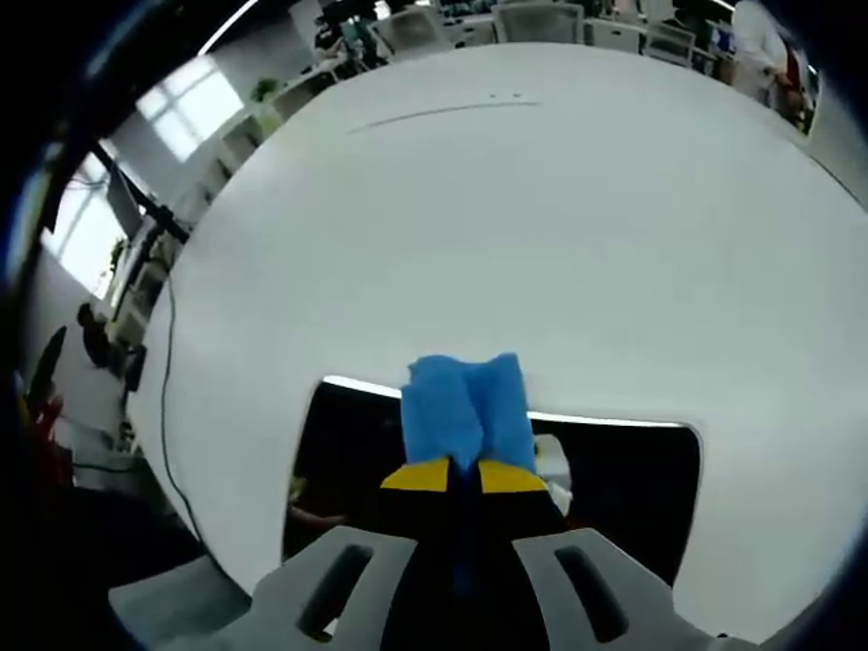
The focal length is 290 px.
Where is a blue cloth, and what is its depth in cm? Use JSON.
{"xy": [463, 410], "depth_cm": 11.2}
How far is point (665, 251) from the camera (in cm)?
15.1
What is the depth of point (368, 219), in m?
0.233
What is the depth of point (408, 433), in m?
0.117
